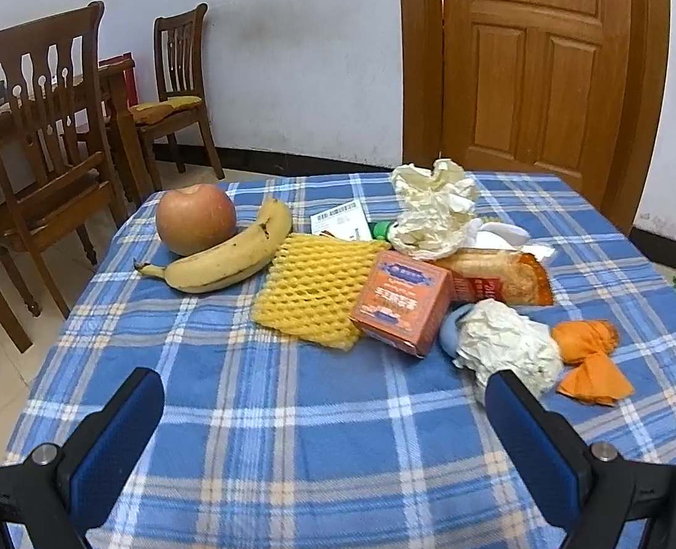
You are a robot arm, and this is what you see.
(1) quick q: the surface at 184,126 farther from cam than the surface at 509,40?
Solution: Yes.
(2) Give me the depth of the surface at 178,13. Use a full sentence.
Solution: From the look of it, the surface at 178,13 is 150.6 cm from the camera.
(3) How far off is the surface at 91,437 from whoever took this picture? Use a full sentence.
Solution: The camera sees the surface at 91,437 at a depth of 6.7 cm.
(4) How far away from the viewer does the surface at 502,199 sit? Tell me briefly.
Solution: The surface at 502,199 sits 40.9 cm from the camera.
